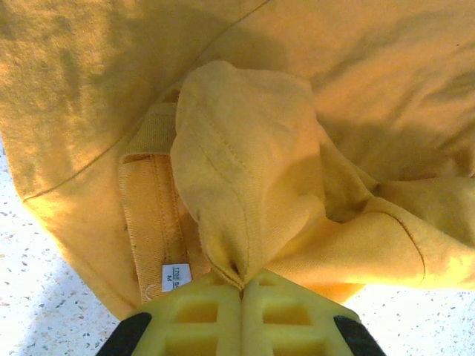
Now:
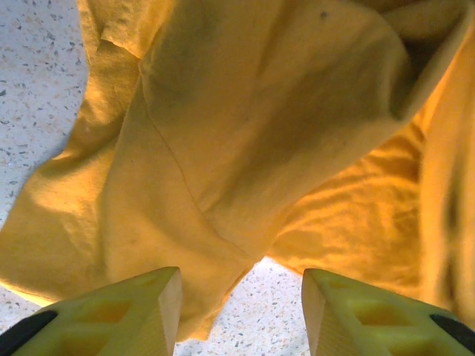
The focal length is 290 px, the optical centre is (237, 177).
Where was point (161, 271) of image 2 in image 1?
on the gripper
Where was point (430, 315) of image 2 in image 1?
on the gripper
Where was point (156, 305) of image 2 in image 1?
on the gripper
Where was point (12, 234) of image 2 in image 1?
out of view
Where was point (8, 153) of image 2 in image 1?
out of view
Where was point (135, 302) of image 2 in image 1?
on the gripper
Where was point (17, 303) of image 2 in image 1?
out of view
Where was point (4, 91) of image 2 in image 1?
out of view
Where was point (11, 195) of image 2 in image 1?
out of view
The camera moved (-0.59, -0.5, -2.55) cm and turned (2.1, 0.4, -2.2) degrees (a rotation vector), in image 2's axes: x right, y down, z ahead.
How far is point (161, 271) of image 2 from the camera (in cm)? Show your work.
In image 1: it moves with the camera, so can't triangulate
Depth by eye ≈ 8.5 cm
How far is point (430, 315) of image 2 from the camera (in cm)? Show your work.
In image 1: it moves with the camera, so can't triangulate
Depth by eye ≈ 6.2 cm
